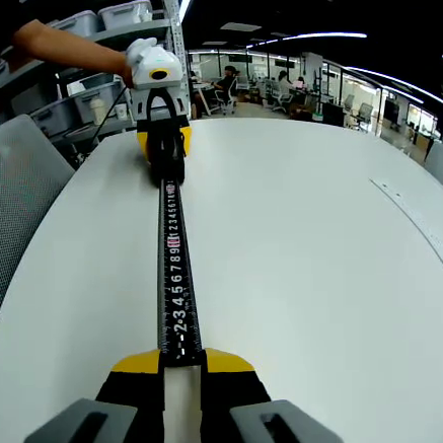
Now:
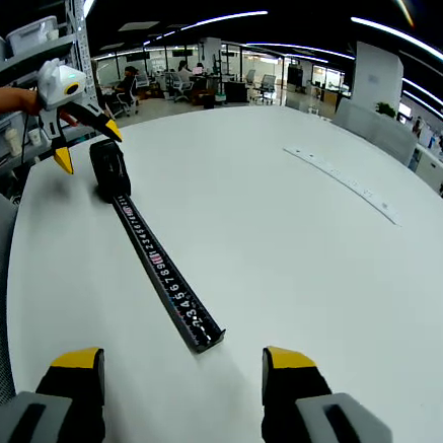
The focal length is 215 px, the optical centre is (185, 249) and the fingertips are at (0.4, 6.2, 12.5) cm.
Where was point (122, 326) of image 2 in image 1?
[107, 313]
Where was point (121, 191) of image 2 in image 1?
[172, 175]
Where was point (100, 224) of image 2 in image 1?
[141, 203]
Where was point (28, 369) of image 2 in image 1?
[12, 323]
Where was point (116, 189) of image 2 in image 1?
[167, 172]
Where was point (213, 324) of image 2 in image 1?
[197, 338]
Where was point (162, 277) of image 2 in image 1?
[169, 263]
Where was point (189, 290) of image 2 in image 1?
[190, 287]
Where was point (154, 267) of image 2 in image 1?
[166, 250]
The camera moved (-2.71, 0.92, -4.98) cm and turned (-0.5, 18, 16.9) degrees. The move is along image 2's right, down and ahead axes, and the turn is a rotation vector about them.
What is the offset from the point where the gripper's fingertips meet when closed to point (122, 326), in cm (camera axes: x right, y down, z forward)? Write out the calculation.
In image 1: (107, 313)
Lens distortion: small
Without the rotation = (107, 313) rotated by (0.5, -18, -16.9) degrees = (47, 356)
Parallax in x = 47 - 122 = -75 px
Pixels from centre = 47 - 185 = -138 px
Depth = (focal length * move right - pixels from centre * move ahead) / parallax = (215 * (-2.71) - (-138) * (-4.98)) / (-75) = (-582.65 - 687.24) / (-75) = -1269.89 / (-75) = 16.9 cm
Right of the camera: about -5.4 cm
Down from the camera: about 6.6 cm
From the fingertips = (right, down, depth) - fingertips = (-5.4, 6.6, 16.9) - (0.4, 6.2, 12.5) = (-5.8, 0.4, 4.4) cm
Would the fingertips close on that exact spot? no
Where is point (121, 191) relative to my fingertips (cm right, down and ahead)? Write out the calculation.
In image 1: (172, 175)
Lens distortion: too large to triangulate
Depth: about 30.0 cm
Right of the camera: about -9.6 cm
Down from the camera: about -8.6 cm
From the fingertips = (right, down, depth) - fingertips = (-9.6, -8.6, 30.0) - (0.4, 6.2, 12.5) = (-10.0, -14.8, 17.5) cm
Would the fingertips close on that exact spot? no
